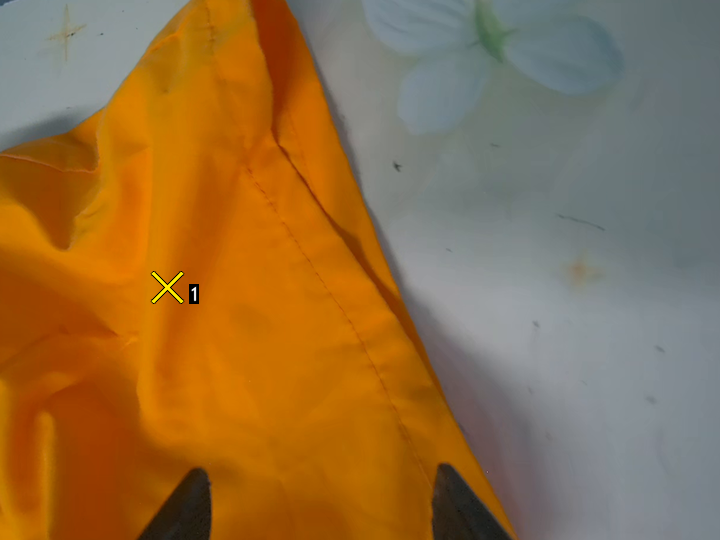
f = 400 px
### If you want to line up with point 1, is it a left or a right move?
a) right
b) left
b

